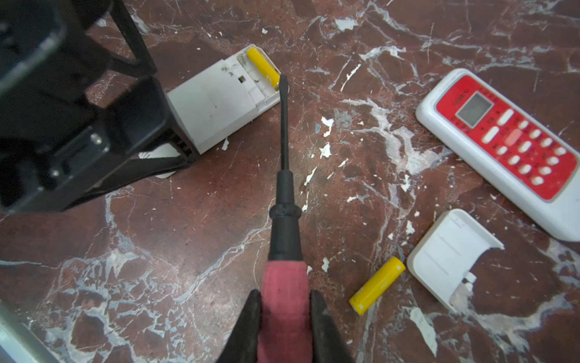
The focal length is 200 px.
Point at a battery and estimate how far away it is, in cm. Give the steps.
Position in the image: (387, 274)
Endpoints: (354, 308), (401, 261)
Size in the image = sqrt((401 - 354)^2 + (308 - 261)^2) = 66 px
Physical size: about 4.3 cm
Distance = focal length * physical size / size in the image = 200 * 4.3 / 66 = 13.0 cm
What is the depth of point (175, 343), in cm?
13.9
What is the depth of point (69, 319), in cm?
14.4
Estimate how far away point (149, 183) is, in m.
0.166
